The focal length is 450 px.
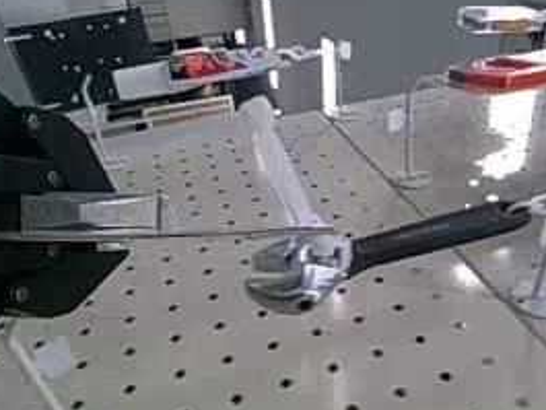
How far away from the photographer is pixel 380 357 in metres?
0.260

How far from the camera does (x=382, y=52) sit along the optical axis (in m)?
3.205

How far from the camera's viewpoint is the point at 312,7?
3.952 m

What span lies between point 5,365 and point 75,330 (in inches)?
1.70

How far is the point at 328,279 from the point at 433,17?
289.5cm

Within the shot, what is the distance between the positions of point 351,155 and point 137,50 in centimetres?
464.6

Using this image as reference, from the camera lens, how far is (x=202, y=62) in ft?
1.585

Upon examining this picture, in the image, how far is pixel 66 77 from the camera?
441.9 cm

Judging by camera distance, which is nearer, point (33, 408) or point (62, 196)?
point (62, 196)

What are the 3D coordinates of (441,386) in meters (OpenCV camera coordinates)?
(0.095, 0.102, 0.238)

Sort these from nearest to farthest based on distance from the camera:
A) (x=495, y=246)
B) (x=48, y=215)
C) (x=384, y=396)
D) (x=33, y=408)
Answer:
(x=48, y=215), (x=384, y=396), (x=33, y=408), (x=495, y=246)

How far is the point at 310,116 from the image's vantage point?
23.12 inches

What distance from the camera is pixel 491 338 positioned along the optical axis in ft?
0.855

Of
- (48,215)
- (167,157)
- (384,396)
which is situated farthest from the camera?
(167,157)

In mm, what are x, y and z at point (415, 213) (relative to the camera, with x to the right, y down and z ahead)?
(124, 7, 380)

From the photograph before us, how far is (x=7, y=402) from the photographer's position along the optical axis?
266 millimetres

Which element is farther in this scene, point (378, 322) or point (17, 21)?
point (17, 21)

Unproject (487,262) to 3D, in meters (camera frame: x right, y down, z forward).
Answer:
(0.159, 0.043, 0.317)

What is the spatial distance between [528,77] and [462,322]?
228mm

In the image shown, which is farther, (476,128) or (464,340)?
(476,128)

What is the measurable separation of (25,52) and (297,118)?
4.371m

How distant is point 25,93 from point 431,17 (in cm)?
358.6

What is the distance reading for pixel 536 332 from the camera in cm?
26.0
